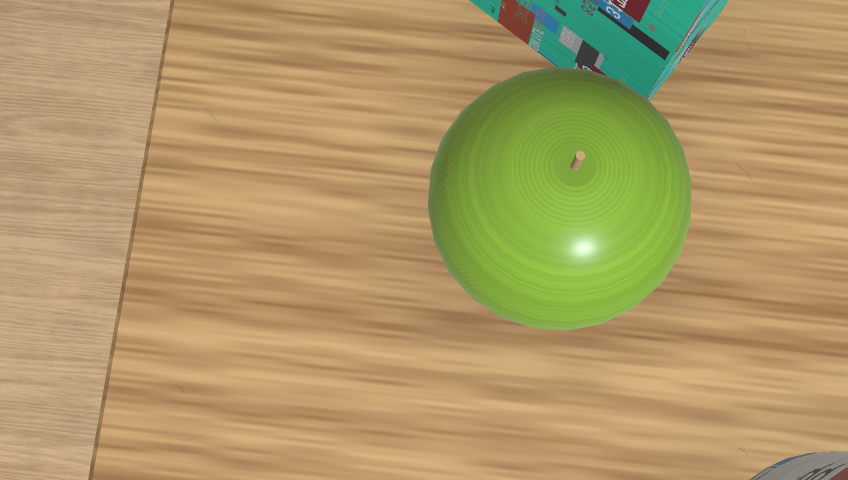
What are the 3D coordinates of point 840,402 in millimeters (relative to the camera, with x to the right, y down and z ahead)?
(138, 54, 347)

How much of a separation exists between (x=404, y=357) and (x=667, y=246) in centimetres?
9.9

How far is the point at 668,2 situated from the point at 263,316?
0.165 meters

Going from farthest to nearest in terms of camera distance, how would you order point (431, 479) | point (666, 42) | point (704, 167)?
point (704, 167) → point (431, 479) → point (666, 42)

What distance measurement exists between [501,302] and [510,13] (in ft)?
0.362

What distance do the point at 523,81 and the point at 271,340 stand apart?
12.2cm

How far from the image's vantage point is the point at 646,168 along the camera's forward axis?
291mm

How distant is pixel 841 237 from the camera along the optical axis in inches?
14.10

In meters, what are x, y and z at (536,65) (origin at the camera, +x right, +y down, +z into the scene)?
(0.040, -0.062, 0.371)

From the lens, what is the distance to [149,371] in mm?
348

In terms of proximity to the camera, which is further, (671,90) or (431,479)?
(671,90)

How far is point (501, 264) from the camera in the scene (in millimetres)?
294

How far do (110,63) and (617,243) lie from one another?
1.029m

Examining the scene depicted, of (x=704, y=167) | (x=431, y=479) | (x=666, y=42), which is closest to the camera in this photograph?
(x=666, y=42)

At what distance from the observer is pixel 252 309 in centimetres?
35.3

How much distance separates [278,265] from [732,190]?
158 millimetres

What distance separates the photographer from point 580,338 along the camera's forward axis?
13.81 inches

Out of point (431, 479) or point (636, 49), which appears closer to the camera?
point (636, 49)

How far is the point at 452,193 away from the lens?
0.300 m

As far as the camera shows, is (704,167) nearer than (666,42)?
No

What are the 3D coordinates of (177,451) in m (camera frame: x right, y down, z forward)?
(-0.081, 0.069, 0.343)

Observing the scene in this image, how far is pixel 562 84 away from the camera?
300mm

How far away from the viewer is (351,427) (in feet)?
1.131
